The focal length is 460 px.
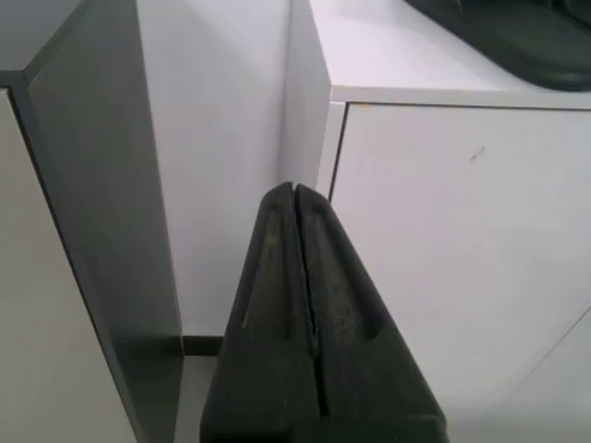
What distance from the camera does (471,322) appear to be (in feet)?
1.202

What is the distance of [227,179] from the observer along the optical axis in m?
0.580

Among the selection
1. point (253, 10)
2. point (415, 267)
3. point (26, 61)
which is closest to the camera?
point (26, 61)

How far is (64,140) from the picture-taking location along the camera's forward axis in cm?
27.1

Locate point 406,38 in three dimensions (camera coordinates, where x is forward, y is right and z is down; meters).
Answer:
(0.269, 0.063, -0.105)

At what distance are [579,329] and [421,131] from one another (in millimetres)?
262

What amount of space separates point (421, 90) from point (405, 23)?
0.077 m

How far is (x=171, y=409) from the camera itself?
0.718 m

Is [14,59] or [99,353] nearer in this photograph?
[14,59]

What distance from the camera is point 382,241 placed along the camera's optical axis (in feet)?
0.948

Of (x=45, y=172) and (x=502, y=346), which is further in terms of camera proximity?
(x=502, y=346)

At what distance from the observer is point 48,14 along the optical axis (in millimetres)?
272

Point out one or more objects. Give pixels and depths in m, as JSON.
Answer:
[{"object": "black slippers", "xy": [540, 16], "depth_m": 0.278}]

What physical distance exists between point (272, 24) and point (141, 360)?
15.27 inches

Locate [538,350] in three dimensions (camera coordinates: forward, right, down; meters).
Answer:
(0.410, 0.206, 0.110)

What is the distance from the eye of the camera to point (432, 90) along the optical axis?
230 millimetres

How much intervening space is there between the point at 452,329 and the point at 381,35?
8.99 inches

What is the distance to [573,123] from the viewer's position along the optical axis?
24.3 centimetres
